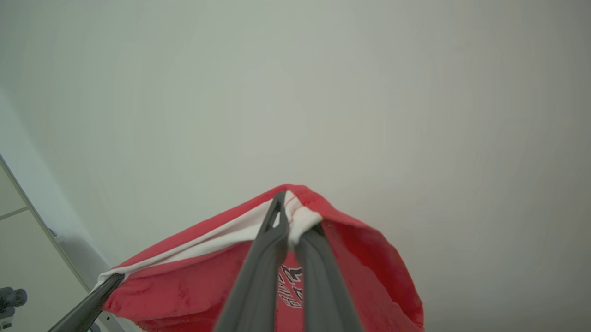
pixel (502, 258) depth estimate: 385 millimetres
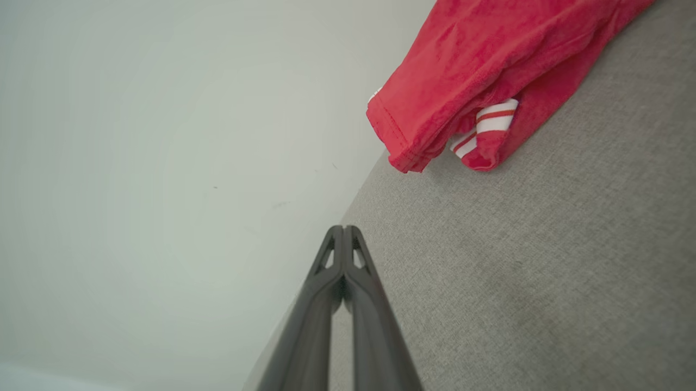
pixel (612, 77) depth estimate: 144 millimetres
